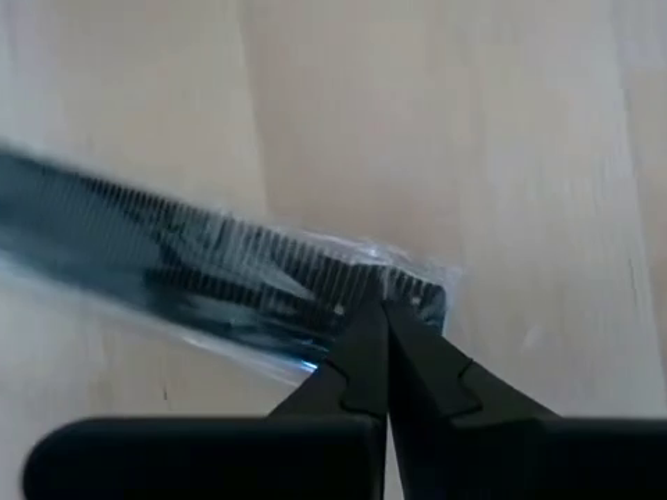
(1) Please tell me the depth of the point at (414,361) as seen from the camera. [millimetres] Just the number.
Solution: 76
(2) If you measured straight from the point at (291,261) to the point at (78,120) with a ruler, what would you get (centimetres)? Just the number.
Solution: 6.0
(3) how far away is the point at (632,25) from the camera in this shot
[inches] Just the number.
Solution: 4.1
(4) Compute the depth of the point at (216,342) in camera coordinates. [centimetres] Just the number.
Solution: 10.8
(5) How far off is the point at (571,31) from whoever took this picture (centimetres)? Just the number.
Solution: 10.3
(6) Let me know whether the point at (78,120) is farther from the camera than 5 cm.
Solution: Yes.
